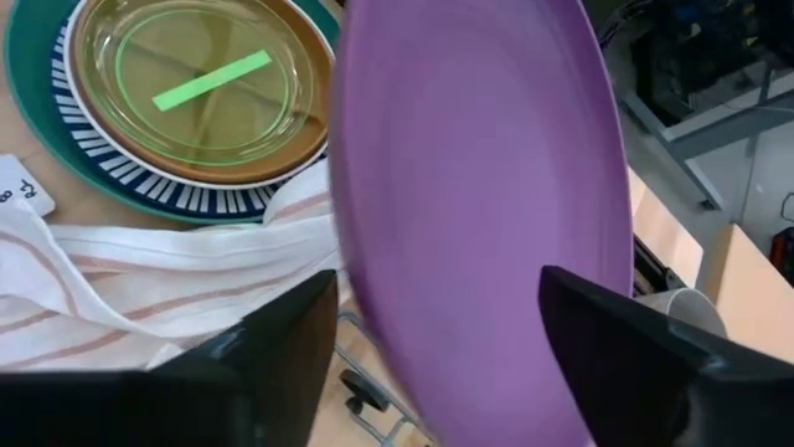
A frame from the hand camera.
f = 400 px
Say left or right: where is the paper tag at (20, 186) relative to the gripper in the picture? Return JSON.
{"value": "left"}
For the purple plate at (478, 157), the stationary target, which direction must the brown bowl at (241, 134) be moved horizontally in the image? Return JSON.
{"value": "right"}
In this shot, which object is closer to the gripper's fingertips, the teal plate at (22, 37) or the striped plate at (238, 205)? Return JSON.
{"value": "striped plate"}
